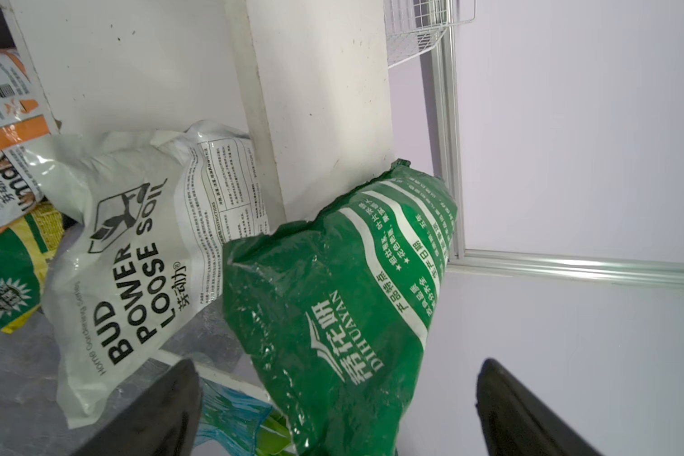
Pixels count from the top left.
To be in line with the white fertilizer bag @ <162, 193>, the fingertips should slide 13cm to the left.
